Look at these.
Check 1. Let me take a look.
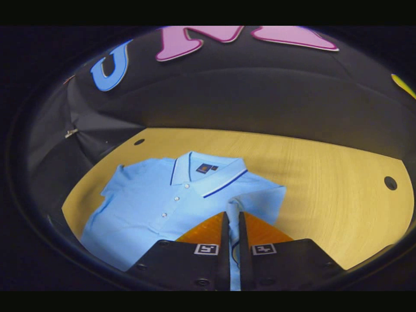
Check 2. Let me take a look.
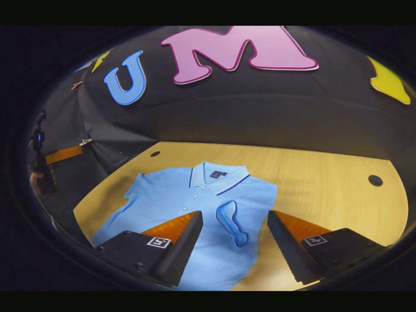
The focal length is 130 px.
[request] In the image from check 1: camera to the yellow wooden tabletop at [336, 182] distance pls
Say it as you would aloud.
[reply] seventeen centimetres
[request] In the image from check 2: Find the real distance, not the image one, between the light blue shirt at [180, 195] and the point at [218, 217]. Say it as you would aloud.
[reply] thirteen centimetres
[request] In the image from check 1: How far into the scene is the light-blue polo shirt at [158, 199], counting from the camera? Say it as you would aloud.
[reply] twenty-five centimetres
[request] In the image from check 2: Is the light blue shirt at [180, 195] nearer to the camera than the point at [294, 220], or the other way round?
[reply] the point at [294, 220]
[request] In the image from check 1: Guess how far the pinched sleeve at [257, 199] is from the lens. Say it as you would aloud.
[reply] nineteen centimetres
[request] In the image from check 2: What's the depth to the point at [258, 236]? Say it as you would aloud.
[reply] nineteen centimetres
